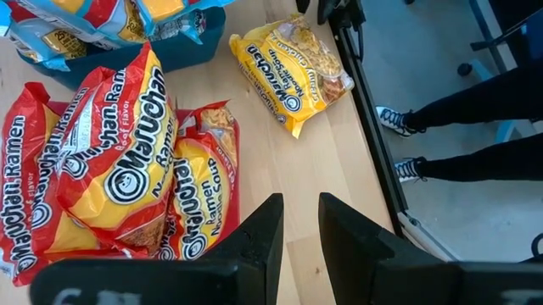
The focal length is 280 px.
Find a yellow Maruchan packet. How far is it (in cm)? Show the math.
Position in the image: (293, 70)
Edges: (258, 27), (323, 110)
Size in pixels = sqrt((323 - 258)**2 + (110 - 27)**2) = 105 px
True size ~ 13.2 cm
Depth = focal length * true size / size in pixels = 280 * 13.2 / 105 = 35.2 cm
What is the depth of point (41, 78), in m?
0.290
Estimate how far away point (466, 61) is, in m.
1.701
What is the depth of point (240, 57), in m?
0.329
